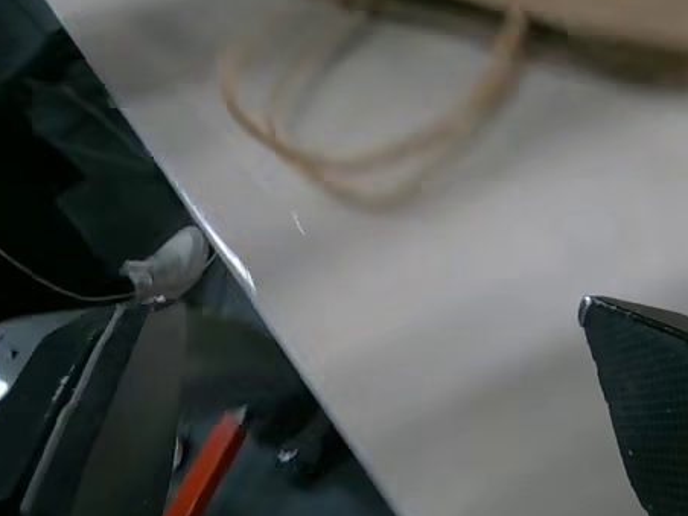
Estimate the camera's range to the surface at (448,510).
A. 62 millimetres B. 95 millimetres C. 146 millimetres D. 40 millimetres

C

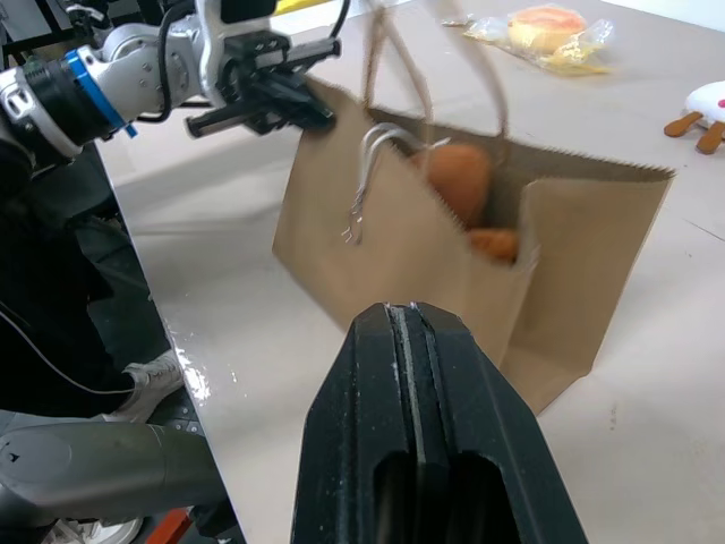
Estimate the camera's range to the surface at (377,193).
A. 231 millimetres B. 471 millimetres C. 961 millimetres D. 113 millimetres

A

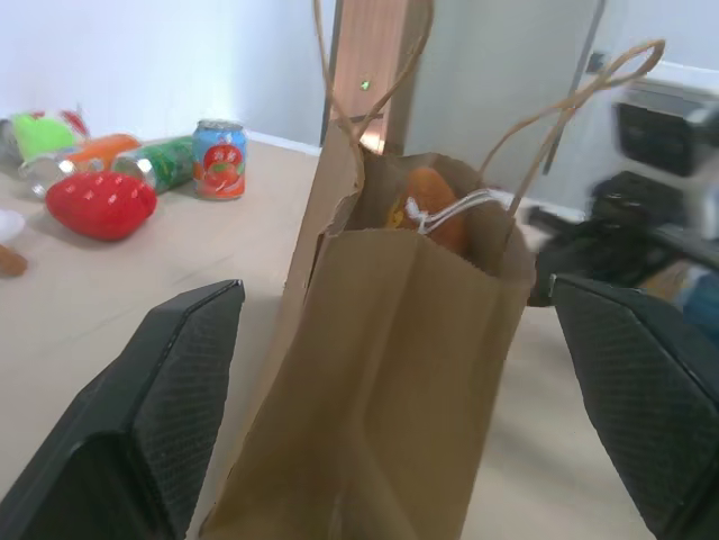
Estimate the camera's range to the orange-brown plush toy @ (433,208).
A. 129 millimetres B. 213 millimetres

B

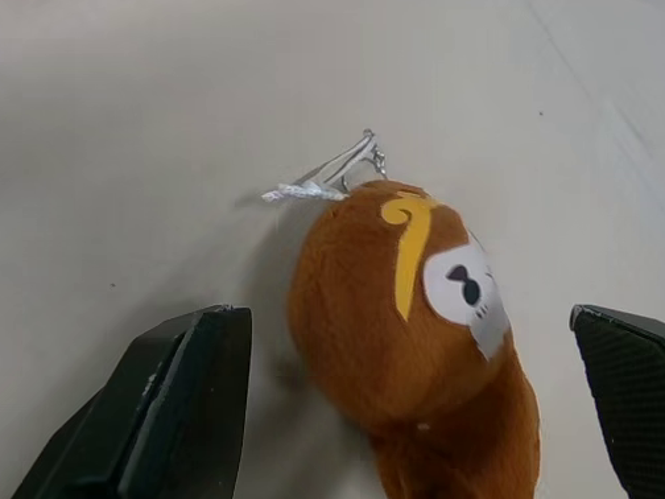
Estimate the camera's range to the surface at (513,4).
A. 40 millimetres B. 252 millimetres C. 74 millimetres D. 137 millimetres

B

